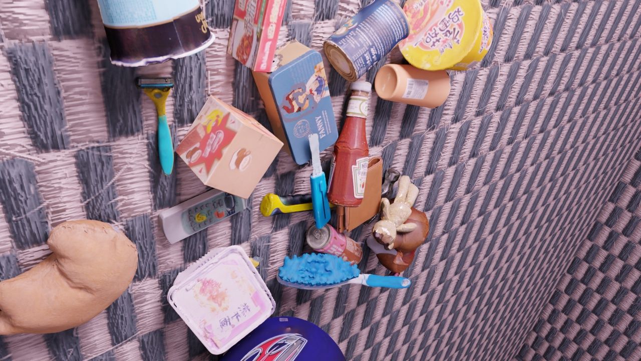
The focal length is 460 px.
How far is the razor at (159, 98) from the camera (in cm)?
57.6
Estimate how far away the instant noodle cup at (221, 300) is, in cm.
76.9
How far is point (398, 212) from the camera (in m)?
0.884
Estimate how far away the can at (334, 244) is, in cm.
93.4
